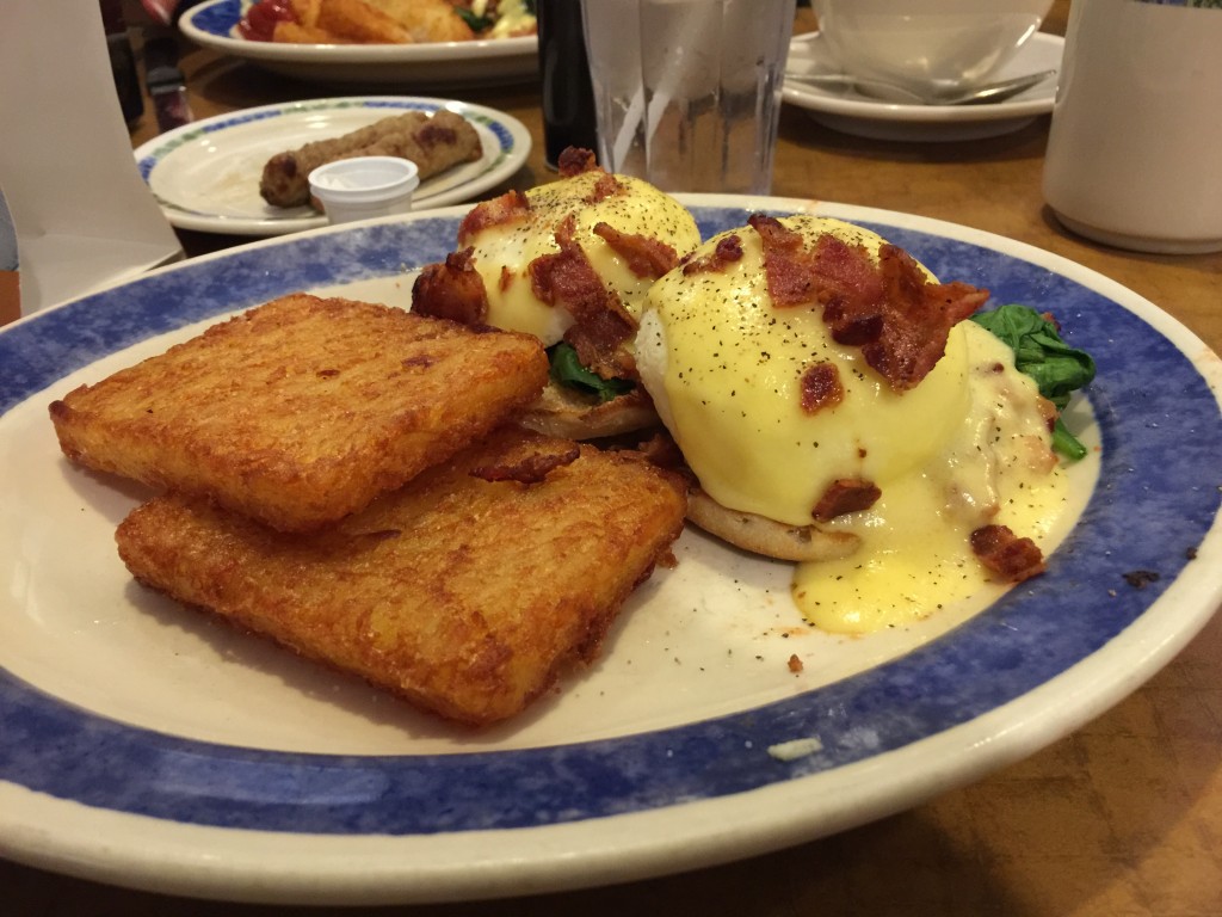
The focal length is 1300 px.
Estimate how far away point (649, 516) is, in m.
0.292
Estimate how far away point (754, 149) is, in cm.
50.3
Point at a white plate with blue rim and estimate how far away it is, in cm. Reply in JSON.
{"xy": [253, 136], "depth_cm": 58.6}
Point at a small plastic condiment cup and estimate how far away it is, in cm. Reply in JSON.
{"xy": [364, 188], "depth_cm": 47.2}
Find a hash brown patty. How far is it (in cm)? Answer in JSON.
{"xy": [303, 407], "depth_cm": 30.3}
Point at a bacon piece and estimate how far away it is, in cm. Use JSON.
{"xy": [866, 300], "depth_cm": 30.3}
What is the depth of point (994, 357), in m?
0.328
